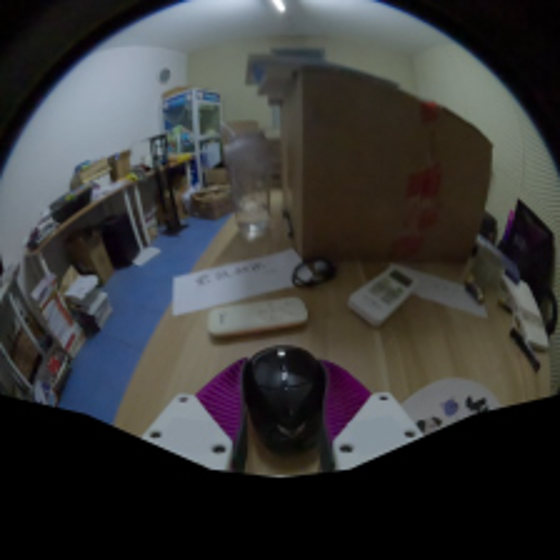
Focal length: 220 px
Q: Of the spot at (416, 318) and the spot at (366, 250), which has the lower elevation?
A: The spot at (416, 318)
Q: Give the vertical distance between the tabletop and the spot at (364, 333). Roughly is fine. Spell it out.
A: Zero millimetres
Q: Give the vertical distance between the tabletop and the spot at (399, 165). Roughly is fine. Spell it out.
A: One hundred eighty millimetres
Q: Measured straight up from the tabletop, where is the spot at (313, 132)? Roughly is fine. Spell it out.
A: Two hundred thirteen millimetres
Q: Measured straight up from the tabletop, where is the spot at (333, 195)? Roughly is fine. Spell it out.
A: One hundred twenty millimetres
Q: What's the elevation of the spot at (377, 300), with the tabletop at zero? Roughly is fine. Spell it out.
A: Seventeen millimetres
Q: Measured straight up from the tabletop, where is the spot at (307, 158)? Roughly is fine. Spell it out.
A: One hundred seventy-five millimetres
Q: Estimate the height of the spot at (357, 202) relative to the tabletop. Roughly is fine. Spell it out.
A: One hundred twelve millimetres
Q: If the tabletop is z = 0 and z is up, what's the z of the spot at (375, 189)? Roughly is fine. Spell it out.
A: One hundred thirty-six millimetres
